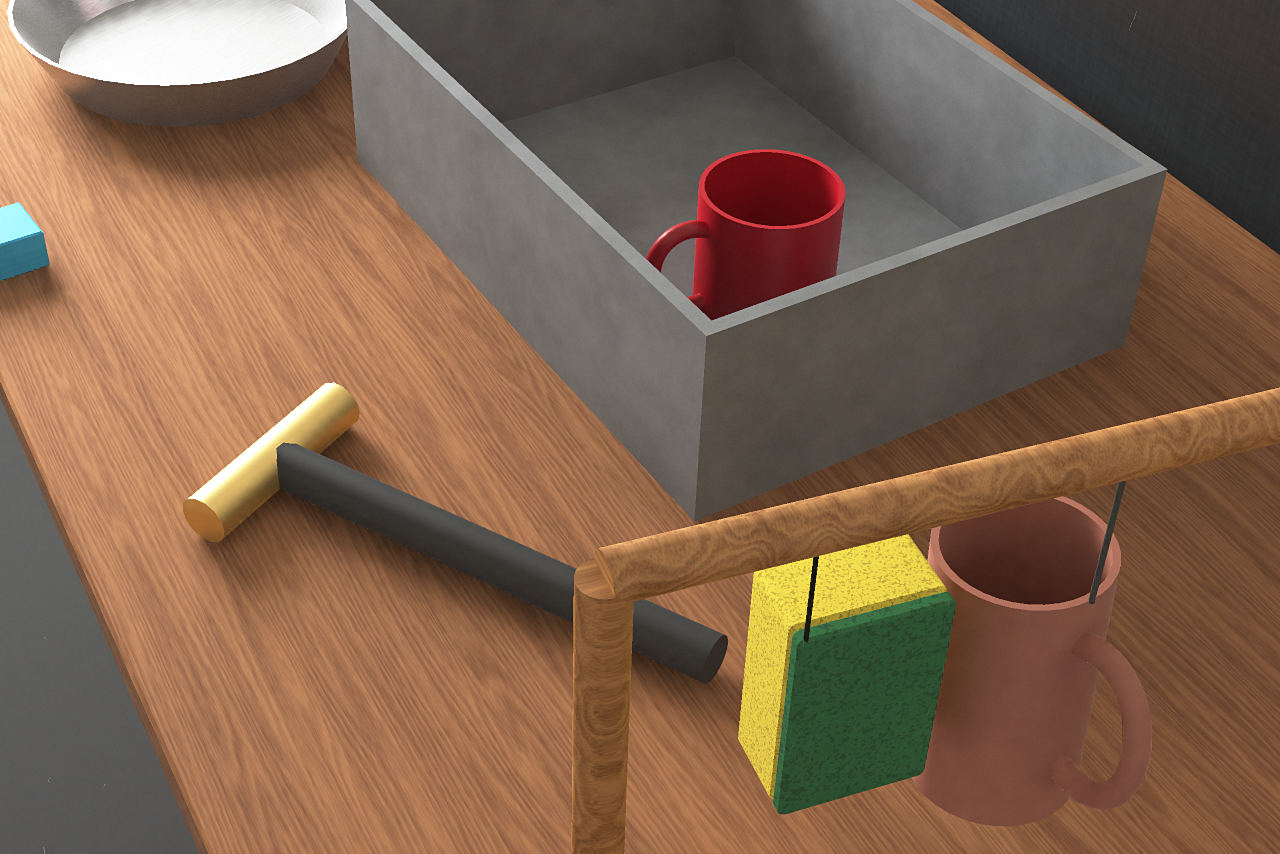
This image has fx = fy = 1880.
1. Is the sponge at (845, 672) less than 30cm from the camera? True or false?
false
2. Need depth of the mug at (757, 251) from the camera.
102.5cm
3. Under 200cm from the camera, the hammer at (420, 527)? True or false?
true
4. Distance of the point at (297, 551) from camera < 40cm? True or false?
false
